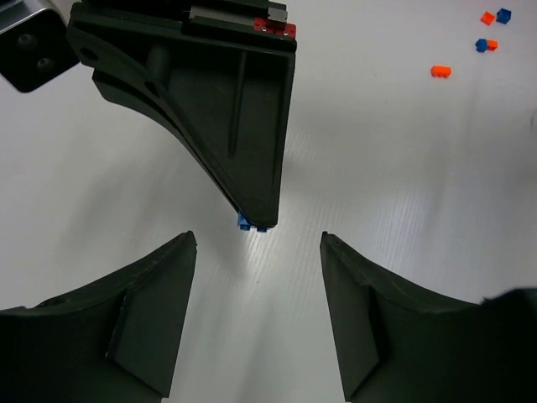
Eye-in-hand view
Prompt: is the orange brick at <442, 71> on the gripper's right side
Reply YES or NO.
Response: YES

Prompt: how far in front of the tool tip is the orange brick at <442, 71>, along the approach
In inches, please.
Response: 12.8 inches

